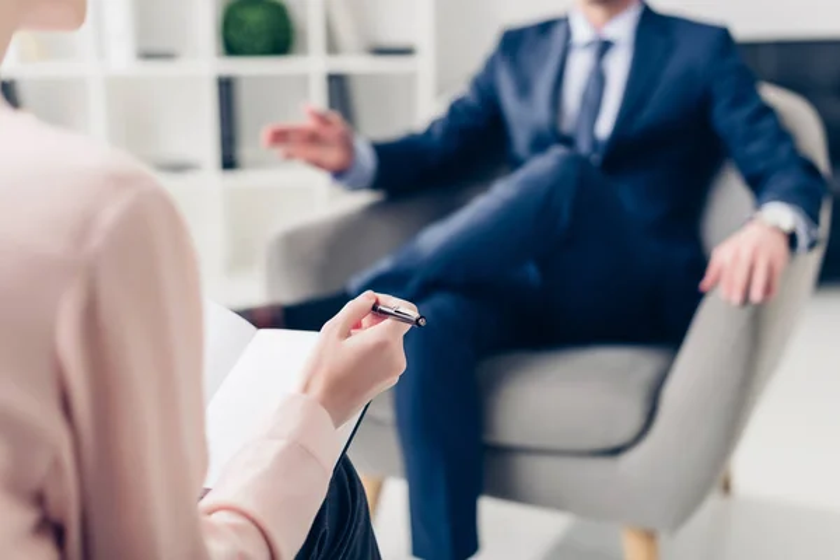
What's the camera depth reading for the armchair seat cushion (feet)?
~7.6 feet.
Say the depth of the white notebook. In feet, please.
~5.1 feet.
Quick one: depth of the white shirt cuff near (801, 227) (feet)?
~7.7 feet.
